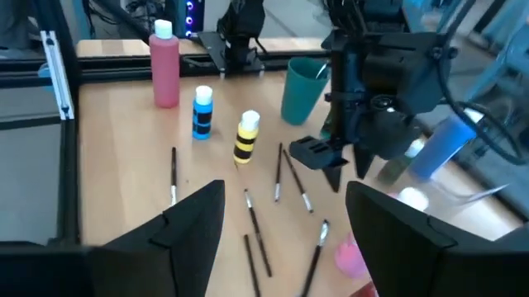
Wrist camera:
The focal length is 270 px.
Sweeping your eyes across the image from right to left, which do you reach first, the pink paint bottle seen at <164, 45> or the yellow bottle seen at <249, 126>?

The yellow bottle.

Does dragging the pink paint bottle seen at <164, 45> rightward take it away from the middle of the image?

No.

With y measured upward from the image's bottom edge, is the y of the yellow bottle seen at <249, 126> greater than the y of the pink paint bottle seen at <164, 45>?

No.

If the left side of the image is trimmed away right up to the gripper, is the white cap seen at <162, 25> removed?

Yes.

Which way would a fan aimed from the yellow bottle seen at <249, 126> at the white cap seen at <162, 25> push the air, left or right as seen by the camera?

Left.

